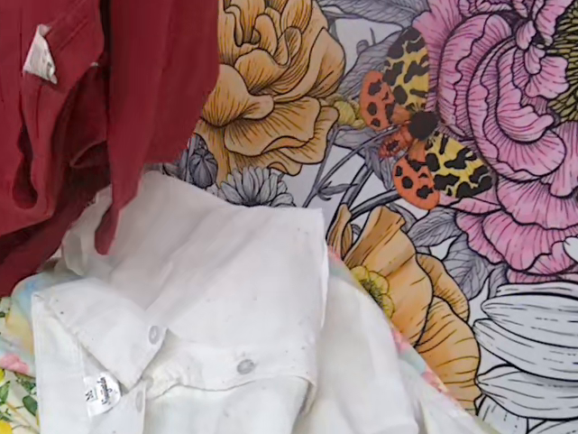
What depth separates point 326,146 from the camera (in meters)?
0.680

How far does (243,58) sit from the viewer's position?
0.727m

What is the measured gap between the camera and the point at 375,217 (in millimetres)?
662

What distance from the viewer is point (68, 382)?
0.392 meters

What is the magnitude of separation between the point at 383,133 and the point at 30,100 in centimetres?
40.6

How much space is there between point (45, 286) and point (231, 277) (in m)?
0.147

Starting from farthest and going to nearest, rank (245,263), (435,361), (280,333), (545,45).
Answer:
(435,361) → (545,45) → (245,263) → (280,333)

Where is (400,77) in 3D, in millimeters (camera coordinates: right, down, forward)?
(96, -120, 620)

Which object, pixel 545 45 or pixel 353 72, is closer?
pixel 545 45

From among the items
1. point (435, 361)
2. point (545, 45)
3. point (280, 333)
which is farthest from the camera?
point (435, 361)

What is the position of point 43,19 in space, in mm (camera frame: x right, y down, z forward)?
(-122, -91, 286)

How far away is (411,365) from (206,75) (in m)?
0.322

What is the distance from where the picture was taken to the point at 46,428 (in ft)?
1.199

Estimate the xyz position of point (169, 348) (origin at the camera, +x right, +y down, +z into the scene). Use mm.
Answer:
(-83, 85, 399)

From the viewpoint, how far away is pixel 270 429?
0.358 metres

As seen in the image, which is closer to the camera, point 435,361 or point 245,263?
point 245,263

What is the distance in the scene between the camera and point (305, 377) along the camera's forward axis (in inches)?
15.44

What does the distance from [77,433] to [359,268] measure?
1.267 feet

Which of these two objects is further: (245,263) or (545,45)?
(545,45)

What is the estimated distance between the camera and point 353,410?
429mm

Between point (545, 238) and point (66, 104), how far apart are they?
0.424 m

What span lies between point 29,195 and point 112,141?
0.056 metres

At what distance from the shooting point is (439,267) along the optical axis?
62.9 cm
